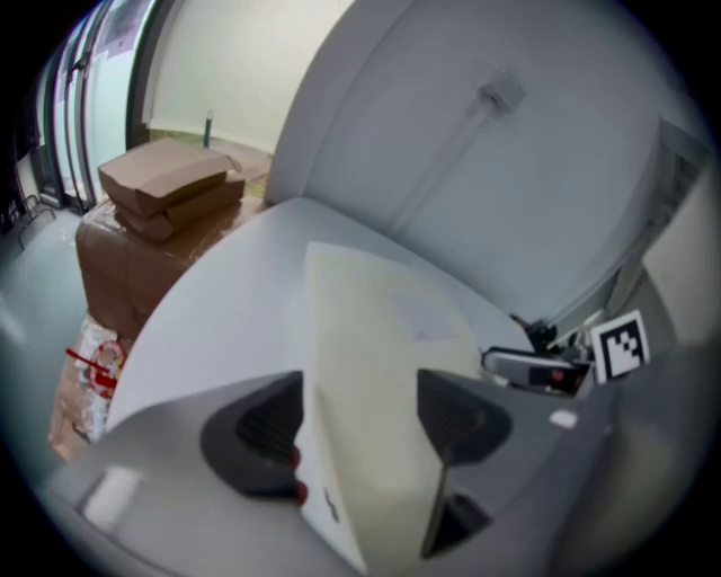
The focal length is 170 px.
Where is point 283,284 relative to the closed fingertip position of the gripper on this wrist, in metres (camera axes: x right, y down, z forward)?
(-0.104, -0.059, 0.089)

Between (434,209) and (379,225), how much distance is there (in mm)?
163

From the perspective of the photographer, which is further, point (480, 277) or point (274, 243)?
point (480, 277)

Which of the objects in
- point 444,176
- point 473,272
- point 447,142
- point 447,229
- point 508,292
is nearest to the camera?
point 447,142

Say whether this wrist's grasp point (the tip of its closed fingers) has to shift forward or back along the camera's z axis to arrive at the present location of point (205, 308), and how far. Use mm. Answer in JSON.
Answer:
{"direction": "forward", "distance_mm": 23}

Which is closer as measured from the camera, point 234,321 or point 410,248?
point 234,321

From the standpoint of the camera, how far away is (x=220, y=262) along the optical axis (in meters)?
0.171

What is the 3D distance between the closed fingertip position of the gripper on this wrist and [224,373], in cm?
12.4

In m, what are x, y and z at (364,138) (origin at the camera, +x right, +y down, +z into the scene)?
(0.007, -0.330, 0.298)

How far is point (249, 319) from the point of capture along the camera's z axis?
15.2cm

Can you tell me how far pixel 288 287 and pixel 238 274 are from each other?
2.50 inches

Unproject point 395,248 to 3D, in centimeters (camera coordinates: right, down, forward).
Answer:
(9.0, -10.5, 42.7)

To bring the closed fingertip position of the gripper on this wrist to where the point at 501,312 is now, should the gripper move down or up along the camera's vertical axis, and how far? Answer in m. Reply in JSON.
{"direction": "down", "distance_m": 0.051}

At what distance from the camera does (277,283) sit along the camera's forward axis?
0.195 meters

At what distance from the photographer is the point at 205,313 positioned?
0.427 ft

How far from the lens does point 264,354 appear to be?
14.0 centimetres

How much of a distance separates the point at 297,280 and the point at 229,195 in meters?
0.276

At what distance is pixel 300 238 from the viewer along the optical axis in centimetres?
27.0

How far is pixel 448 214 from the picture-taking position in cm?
43.4

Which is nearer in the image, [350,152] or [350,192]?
[350,152]

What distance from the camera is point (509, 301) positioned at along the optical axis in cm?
75.1

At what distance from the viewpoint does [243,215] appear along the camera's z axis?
0.976 feet

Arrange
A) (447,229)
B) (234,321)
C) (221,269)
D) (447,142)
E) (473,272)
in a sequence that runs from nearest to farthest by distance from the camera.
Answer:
(234,321), (221,269), (447,142), (447,229), (473,272)

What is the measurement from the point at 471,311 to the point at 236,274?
1.790 feet

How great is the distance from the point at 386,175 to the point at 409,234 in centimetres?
18.6

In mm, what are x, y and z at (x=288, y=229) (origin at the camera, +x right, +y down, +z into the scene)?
(-124, -102, 270)

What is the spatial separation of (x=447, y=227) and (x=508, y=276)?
1.462ft
